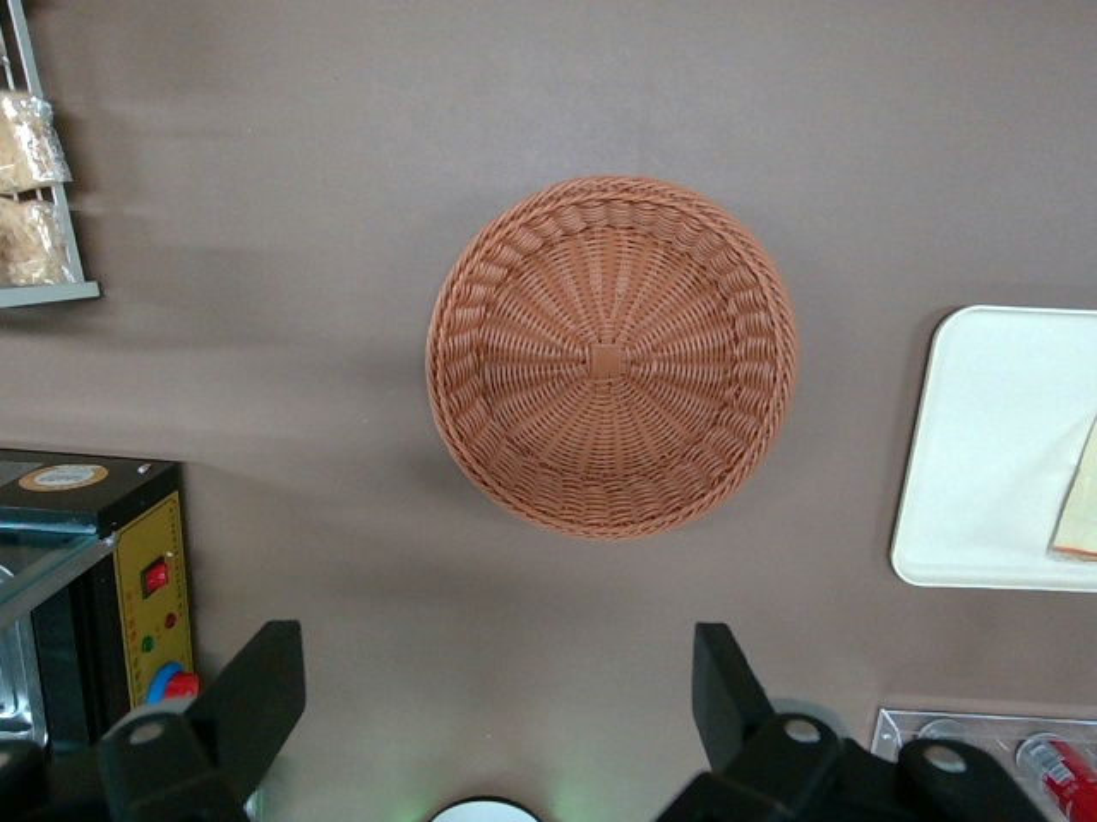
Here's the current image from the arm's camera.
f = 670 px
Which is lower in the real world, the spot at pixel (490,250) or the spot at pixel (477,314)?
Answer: spot at pixel (477,314)
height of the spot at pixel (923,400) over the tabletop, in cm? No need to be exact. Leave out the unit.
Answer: 0
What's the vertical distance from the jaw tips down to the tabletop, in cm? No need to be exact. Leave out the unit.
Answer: 43
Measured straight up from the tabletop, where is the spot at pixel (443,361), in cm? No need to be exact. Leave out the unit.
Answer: 5
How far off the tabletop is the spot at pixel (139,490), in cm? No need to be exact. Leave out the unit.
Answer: 7
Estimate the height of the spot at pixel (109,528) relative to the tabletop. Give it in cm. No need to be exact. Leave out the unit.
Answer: 11
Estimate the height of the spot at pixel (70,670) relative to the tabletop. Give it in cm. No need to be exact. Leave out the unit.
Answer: 13
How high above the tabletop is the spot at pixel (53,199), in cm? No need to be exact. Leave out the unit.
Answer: 3
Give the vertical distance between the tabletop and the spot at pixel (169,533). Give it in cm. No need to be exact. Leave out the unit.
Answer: 4
